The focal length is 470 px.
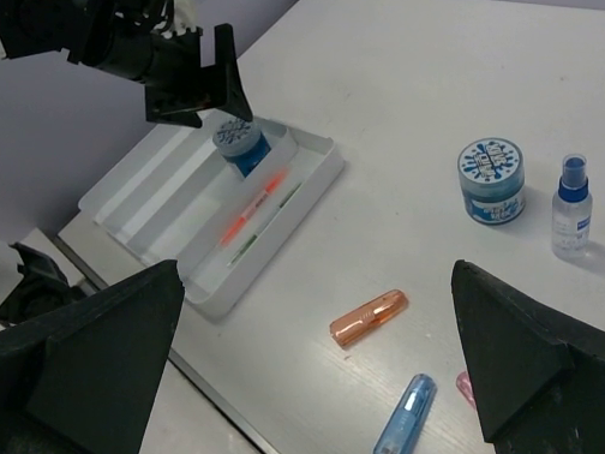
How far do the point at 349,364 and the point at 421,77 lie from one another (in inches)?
16.85

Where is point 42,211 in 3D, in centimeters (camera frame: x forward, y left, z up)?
(80.5, 43.1, 2.6)

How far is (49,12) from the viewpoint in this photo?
1.303 feet

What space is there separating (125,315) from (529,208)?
0.472 m

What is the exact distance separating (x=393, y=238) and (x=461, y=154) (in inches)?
4.81

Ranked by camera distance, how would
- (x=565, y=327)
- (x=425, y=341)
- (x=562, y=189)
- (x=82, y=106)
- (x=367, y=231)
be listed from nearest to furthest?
(x=565, y=327) → (x=562, y=189) → (x=425, y=341) → (x=367, y=231) → (x=82, y=106)

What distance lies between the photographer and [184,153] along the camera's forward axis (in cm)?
76.8

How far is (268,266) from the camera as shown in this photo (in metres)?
0.582

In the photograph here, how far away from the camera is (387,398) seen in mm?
437

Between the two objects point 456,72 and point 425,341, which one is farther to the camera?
point 456,72

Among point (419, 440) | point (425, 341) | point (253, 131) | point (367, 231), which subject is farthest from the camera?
point (253, 131)

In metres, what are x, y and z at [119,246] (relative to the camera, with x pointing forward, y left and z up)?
(0.714, 0.270, -0.029)

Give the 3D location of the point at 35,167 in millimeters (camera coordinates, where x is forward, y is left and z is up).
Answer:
(772, 425, 95)

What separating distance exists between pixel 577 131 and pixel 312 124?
0.358 metres

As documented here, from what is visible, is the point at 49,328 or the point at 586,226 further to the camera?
the point at 586,226

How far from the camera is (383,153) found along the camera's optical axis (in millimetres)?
614

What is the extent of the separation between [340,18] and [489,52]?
1.017 ft

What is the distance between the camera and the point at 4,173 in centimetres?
74.6

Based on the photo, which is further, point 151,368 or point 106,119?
point 106,119

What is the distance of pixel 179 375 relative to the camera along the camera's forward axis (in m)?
0.537

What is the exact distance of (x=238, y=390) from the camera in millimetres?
502

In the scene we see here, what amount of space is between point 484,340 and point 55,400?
93 mm

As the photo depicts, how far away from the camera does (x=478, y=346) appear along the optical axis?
4.68 inches
